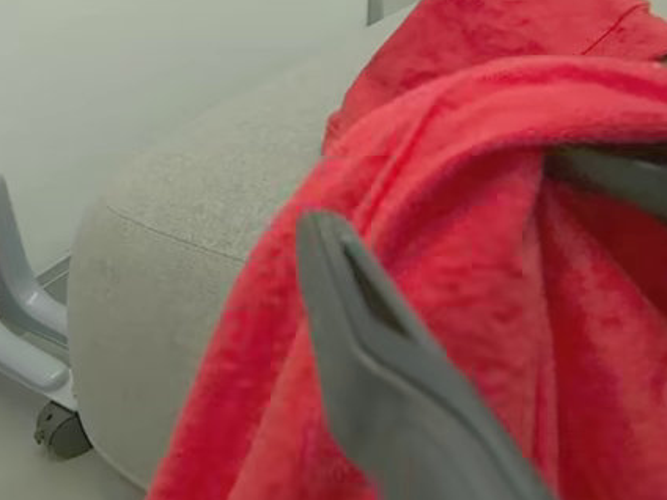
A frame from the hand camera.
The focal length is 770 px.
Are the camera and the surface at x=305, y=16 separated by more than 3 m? no
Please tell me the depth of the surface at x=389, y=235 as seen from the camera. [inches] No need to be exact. From where the picture was taken, the surface at x=389, y=235 is about 5 in away.
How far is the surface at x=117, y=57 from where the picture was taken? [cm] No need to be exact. The surface at x=117, y=57 is at a depth of 91 cm.
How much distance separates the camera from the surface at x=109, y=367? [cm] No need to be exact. From where the picture was taken, the surface at x=109, y=367 is about 54 cm away.
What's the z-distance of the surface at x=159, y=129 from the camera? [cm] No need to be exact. The camera sees the surface at x=159, y=129 at a depth of 102 cm.
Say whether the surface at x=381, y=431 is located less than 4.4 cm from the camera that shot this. no
